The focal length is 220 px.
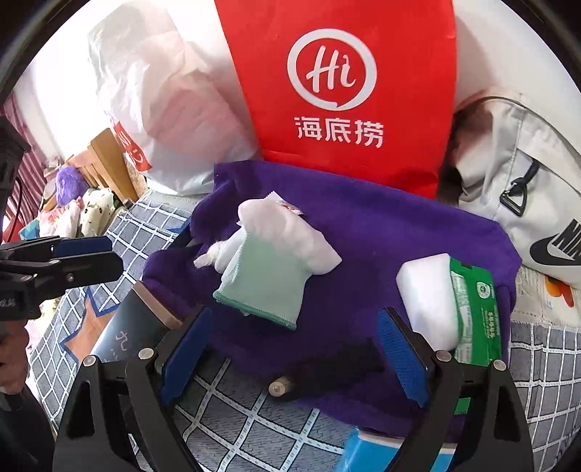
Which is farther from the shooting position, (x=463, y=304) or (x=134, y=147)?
(x=134, y=147)

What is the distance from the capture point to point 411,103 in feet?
0.475

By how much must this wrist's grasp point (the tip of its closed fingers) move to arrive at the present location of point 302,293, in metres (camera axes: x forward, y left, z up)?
(0.060, -0.005, -0.003)

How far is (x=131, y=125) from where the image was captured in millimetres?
190

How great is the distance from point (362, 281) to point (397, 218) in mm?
82

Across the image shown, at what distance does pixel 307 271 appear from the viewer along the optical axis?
19.3cm

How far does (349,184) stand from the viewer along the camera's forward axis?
0.774ft

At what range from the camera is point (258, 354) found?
167mm

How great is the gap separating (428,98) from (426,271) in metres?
0.148

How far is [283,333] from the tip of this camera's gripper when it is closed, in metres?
0.060

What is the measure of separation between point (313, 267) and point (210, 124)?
0.726 ft

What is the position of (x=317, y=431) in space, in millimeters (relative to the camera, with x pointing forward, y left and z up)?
(126, -17, -138)

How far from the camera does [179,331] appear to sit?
0.082 metres

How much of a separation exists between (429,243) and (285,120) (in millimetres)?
204

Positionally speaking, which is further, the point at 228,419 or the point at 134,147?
the point at 134,147

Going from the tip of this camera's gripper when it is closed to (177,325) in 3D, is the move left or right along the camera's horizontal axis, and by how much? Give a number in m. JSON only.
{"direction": "left", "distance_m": 0.084}

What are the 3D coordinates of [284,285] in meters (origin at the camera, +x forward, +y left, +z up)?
(0.180, 0.009, -0.031)

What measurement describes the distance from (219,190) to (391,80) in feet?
0.742

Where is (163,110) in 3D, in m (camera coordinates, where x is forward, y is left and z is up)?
(0.194, 0.155, 0.161)

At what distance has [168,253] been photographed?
21.0cm

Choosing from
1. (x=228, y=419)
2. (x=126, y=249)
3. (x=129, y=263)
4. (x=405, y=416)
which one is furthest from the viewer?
(x=126, y=249)

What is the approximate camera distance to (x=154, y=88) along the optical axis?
0.555 feet

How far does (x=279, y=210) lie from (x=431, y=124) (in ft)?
0.531

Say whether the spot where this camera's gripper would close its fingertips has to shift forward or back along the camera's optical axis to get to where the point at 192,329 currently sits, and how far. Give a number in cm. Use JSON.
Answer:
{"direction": "back", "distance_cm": 4.3}

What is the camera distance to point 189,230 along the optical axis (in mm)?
233

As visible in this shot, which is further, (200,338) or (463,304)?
(463,304)

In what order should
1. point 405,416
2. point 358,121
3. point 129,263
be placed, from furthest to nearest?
1. point 129,263
2. point 358,121
3. point 405,416
